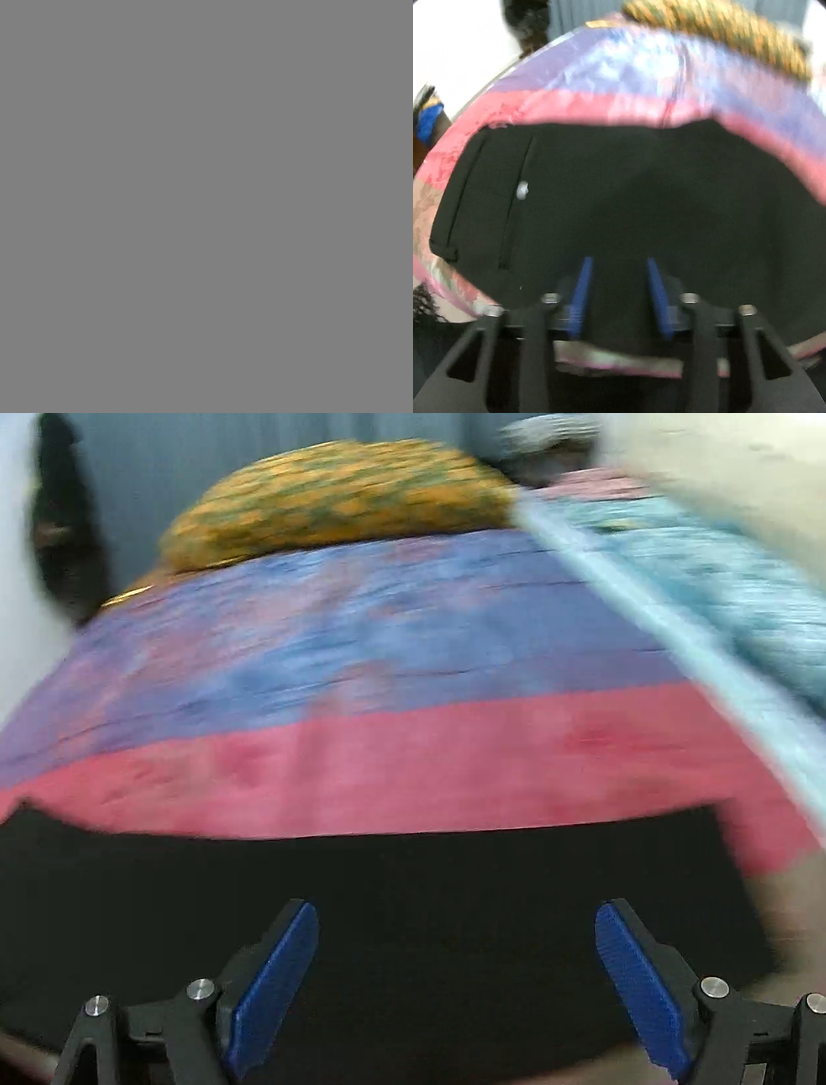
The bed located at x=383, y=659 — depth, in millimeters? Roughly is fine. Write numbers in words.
Four hundred seventy-three millimetres.
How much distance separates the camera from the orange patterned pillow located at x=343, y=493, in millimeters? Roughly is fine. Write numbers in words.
Eight hundred ten millimetres.
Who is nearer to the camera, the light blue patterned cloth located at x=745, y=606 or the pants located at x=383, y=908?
The pants.
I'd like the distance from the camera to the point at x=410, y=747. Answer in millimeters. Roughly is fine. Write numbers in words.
Three hundred fifty-three millimetres.
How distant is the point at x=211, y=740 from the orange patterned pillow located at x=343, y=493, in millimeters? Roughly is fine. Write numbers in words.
Seven hundred twenty-one millimetres.
